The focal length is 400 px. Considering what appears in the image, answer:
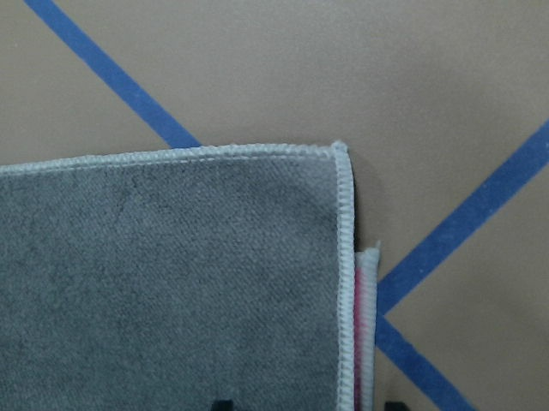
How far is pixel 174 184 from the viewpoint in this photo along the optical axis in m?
0.166

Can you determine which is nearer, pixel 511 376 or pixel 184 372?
pixel 511 376

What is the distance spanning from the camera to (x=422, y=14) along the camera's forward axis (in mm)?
140

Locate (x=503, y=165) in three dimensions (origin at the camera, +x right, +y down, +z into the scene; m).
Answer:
(0.078, -0.013, 0.134)

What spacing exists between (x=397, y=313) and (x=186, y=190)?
0.096 m

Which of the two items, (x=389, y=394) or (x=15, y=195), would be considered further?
(x=15, y=195)

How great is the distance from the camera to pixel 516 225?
0.438 feet

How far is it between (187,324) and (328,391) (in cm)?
6.3

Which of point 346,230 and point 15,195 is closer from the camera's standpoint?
point 346,230

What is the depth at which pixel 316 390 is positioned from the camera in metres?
0.151

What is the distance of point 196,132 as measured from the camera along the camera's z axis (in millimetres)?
167

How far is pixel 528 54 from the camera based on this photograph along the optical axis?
131 mm

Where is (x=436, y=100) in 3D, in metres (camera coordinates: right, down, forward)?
(0.057, -0.037, 0.139)

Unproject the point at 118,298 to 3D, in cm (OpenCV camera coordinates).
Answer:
(-6.9, 4.2, 17.5)

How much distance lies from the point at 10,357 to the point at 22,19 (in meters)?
0.166

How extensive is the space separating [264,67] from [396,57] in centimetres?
5.0

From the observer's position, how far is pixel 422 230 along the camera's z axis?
0.142 meters

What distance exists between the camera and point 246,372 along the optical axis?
15.9 centimetres

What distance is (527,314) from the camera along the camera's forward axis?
0.134 metres

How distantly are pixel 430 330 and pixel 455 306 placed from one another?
12 mm

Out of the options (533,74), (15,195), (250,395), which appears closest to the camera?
(533,74)

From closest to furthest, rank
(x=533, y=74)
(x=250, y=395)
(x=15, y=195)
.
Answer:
(x=533, y=74)
(x=250, y=395)
(x=15, y=195)

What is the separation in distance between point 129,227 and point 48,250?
0.047 m
